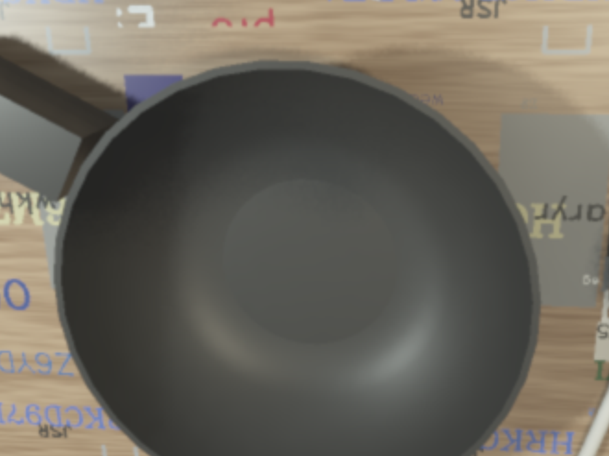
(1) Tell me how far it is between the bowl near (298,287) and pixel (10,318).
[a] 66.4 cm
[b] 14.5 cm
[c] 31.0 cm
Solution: [b] 14.5 cm
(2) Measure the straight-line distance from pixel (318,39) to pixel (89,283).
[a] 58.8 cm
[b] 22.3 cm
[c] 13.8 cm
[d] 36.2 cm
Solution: [c] 13.8 cm
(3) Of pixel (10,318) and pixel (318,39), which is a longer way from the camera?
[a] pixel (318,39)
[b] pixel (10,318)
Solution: [b] pixel (10,318)
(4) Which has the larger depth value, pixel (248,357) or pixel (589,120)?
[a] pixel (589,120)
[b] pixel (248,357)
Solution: [b] pixel (248,357)
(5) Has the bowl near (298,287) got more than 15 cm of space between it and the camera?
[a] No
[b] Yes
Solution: [b] Yes
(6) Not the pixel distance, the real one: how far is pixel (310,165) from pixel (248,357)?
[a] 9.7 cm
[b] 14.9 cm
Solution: [a] 9.7 cm
